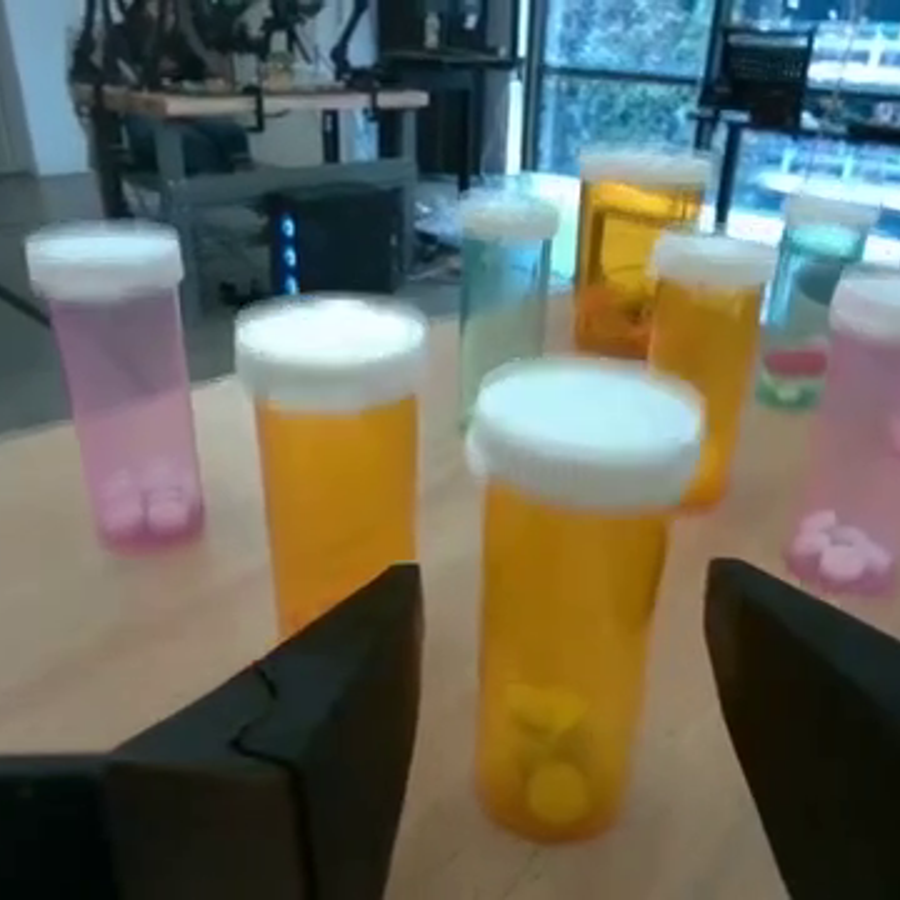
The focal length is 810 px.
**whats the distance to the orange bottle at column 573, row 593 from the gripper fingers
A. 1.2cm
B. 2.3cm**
A. 1.2cm

